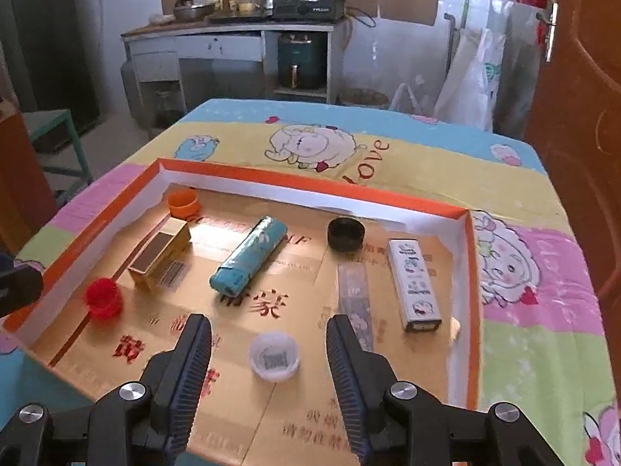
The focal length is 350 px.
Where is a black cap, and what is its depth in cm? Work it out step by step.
Pixel: (346, 234)
Edge pixels: (327, 233), (364, 240)
Size in the image = √((364 − 327)² + (240 − 233)²) = 38 px
Physical size ≈ 2.9 cm
Distance from the camera = focal length × physical size ÷ size in the image = 350 × 2.9 ÷ 38 = 26.7 cm
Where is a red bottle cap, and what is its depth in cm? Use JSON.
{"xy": [103, 297], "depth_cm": 23.5}
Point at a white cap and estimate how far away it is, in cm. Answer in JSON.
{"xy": [274, 356], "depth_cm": 19.8}
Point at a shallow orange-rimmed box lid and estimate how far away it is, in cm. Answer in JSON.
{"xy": [472, 276], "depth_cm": 21.2}
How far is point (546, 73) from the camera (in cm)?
65.8
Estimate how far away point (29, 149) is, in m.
0.30
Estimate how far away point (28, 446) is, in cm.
5.1
